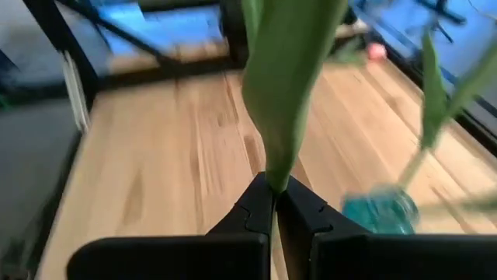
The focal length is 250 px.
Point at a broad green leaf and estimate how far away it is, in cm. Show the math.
Position in the image: (436, 96)
Edges: (432, 147), (435, 51)
Size in the image = sqrt((435 - 432)**2 + (147 - 51)**2) = 96 px
True size ~ 8.0 cm
Depth = focal length * true size / size in the image = 250 * 8.0 / 96 = 20.8 cm
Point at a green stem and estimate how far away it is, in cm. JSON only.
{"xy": [409, 171], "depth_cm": 41.4}
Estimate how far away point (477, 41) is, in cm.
222.6
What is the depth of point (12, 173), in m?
0.457
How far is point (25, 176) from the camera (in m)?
0.452
